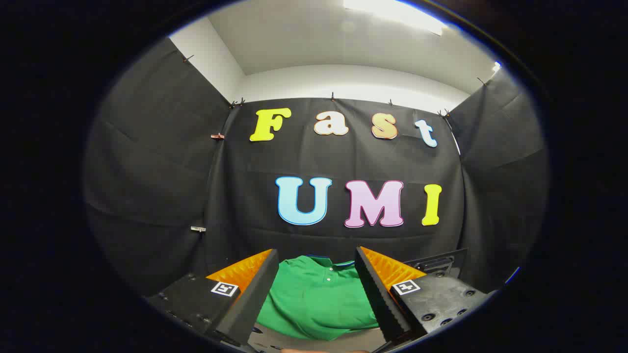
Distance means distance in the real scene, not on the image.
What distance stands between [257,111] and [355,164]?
94.1cm

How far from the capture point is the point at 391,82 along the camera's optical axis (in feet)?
4.576

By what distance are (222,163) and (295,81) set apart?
4.274ft

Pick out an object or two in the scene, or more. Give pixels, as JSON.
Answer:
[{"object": "green polo shirt", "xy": [316, 294]}, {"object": "ceiling light", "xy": [392, 14]}]

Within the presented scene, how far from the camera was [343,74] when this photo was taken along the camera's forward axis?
145.4 cm

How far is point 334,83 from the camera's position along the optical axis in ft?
4.603

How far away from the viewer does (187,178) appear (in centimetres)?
75.2

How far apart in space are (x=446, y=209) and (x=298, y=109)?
141.3cm

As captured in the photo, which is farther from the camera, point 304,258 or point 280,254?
point 280,254

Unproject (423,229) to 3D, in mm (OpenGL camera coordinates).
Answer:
(692, -350, -847)

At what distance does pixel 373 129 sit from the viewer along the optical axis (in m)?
1.055

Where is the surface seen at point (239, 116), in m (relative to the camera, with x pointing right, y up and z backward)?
(-0.669, 0.649, -1.152)

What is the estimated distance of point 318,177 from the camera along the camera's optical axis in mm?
982

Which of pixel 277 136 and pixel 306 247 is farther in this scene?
pixel 277 136

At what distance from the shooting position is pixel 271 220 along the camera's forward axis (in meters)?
0.925

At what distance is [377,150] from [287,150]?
0.604 m

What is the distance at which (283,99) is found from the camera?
118.1cm

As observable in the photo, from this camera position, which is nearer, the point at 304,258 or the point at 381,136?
the point at 304,258
